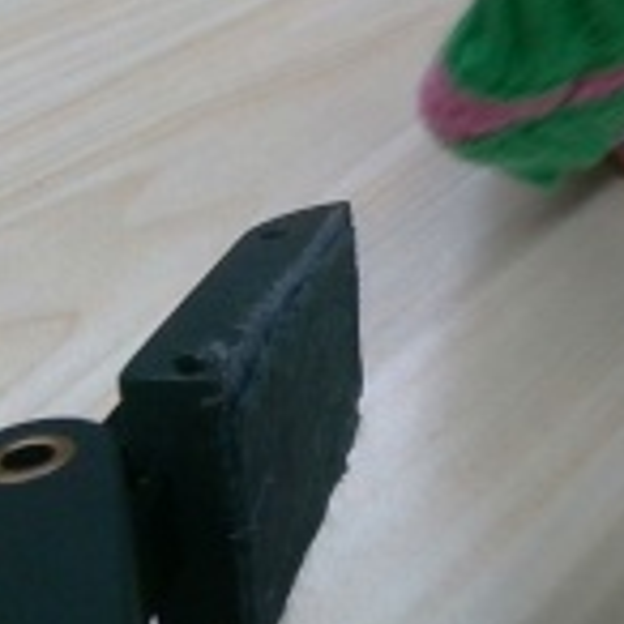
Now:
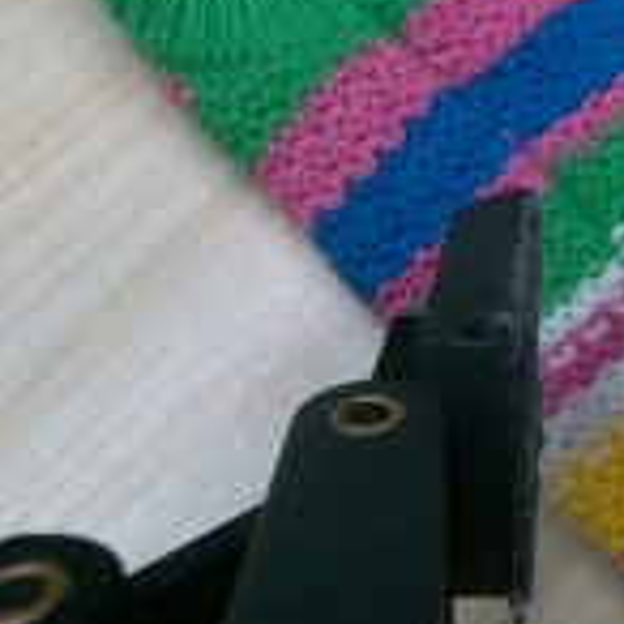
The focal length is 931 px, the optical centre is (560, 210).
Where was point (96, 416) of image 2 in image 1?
[133, 110]
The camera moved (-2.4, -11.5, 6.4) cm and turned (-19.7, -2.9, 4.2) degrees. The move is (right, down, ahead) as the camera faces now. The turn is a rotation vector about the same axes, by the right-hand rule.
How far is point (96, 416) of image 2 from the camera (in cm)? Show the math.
Same point in image 1: (133, 110)
Lens distortion: small
Corrected for the turn = (133, 110) rotated by (19.7, 2.9, -4.2) degrees = (132, -200)
Disparity in y = -200 - 416 = -616 px
Pixels from centre = -200 - 210 = -410 px
Depth = (focal length * move down - pixels from centre * move ahead) / disparity = (931 * (-11.5) - (-410) * 6.4) / (-616) = (-10706.5 - (-2624)) / (-616) = -8082.5 / (-616) = 13.1 cm
